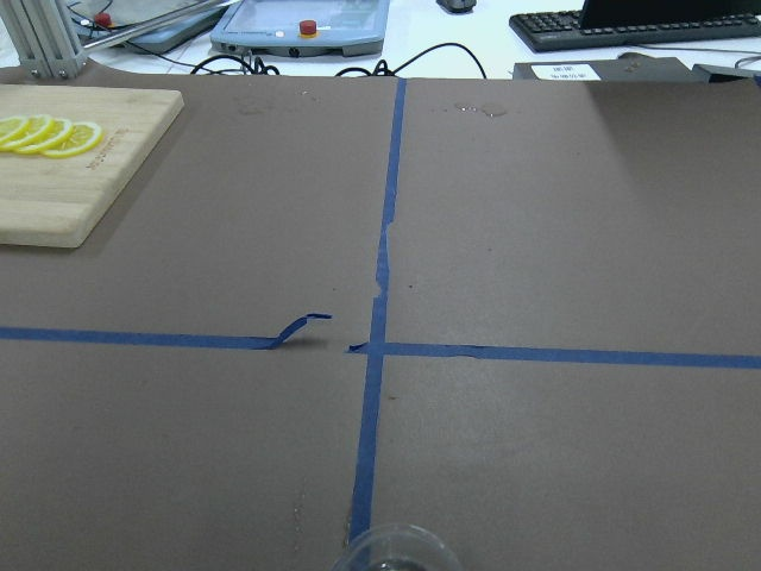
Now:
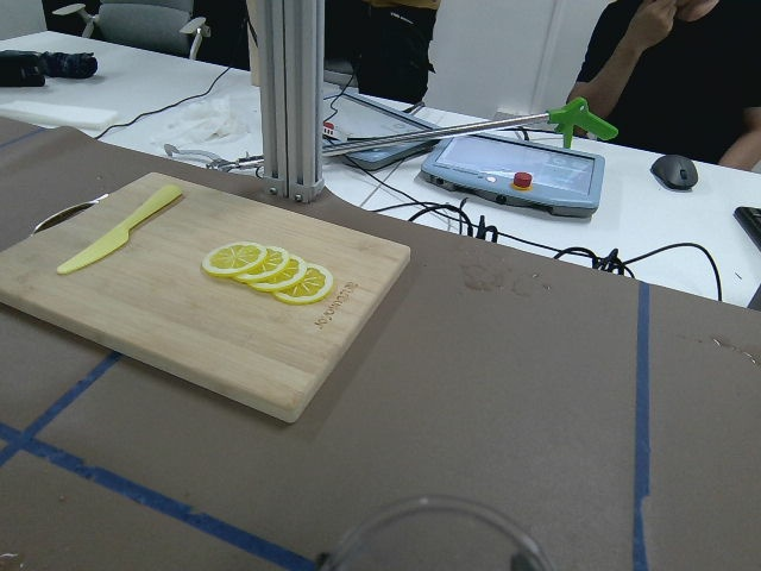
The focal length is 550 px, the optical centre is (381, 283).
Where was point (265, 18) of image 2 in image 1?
out of view
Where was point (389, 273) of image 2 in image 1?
[159, 114]
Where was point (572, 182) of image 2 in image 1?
[359, 22]
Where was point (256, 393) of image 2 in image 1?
[33, 229]
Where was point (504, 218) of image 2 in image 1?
[296, 67]
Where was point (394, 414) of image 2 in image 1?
[174, 220]
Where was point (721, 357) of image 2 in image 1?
[461, 117]
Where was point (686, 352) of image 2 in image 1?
[433, 120]
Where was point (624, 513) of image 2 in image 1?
[372, 237]
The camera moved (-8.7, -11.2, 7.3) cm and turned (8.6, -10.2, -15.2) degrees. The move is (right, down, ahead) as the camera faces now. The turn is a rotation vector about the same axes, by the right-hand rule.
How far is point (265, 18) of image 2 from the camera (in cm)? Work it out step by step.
Same point in image 1: out of view, so can't triangulate
Depth by eye ≈ 53.8 cm
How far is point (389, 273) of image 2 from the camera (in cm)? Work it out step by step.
Same point in image 1: (159, 114)
Lens distortion: small
Corrected for the turn = (159, 114) rotated by (-8.6, 10.2, 15.2) degrees = (308, 171)
Disparity in y = 171 - 273 = -102 px
Pixels from centre = 171 - 283 = -112 px
Depth = (focal length · move down - pixels from centre · move ahead) / disparity = (550 · (-11.2) - (-112) · 7.3) / (-102) = (-6160 - (-817.6)) / (-102) = -5342.4 / (-102) = 52.4 cm
